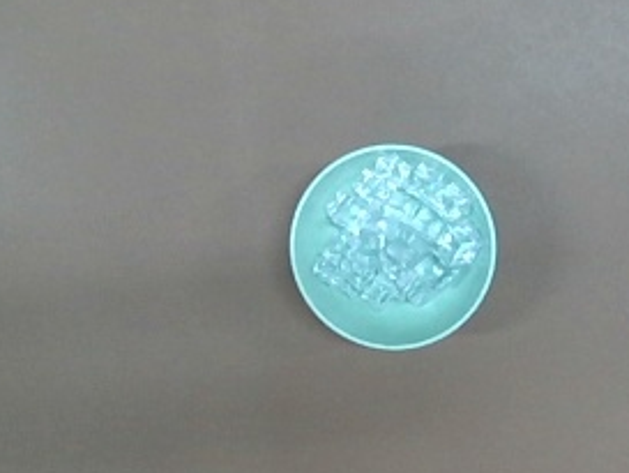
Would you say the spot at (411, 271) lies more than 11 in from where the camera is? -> yes
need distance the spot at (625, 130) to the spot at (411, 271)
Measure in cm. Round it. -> 18 cm or so.
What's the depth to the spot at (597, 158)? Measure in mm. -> The camera is 595 mm from the spot at (597, 158).
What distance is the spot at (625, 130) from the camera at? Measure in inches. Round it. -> Looks like 23 in.
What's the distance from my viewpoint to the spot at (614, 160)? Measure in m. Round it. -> That's 0.59 m.
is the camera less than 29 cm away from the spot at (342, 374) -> no
